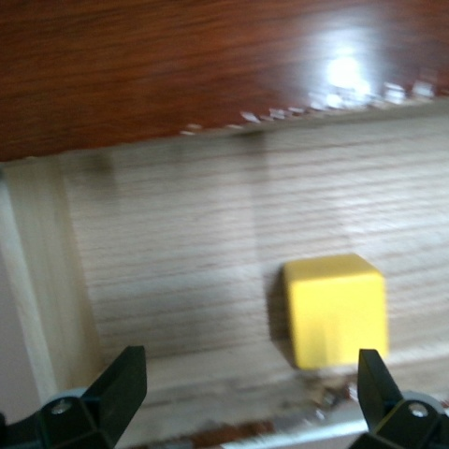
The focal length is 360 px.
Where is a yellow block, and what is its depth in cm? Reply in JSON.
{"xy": [336, 292], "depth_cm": 19.1}
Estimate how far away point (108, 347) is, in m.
0.228
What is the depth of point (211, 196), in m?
0.221
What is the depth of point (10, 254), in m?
0.165
